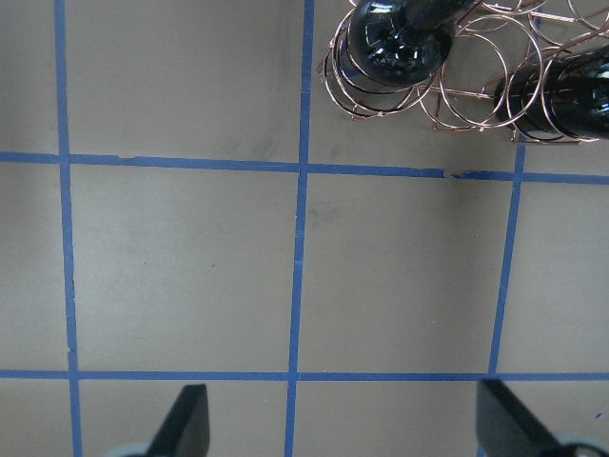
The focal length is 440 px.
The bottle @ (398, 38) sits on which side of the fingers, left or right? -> Right.
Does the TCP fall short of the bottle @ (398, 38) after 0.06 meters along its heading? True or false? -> true
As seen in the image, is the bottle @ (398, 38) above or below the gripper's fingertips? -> Above.
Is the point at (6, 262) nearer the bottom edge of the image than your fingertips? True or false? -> False.
